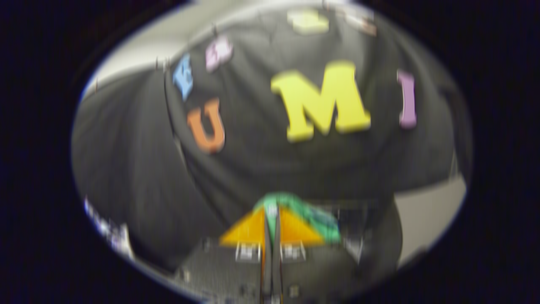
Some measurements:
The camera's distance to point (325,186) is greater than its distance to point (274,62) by 161 mm.
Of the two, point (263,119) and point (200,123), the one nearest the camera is point (263,119).
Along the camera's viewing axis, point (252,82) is 539 mm out.
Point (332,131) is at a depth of 510 mm.
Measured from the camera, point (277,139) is 603 mm away.
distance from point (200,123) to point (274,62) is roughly 582 mm
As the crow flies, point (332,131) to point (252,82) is 436 mm.
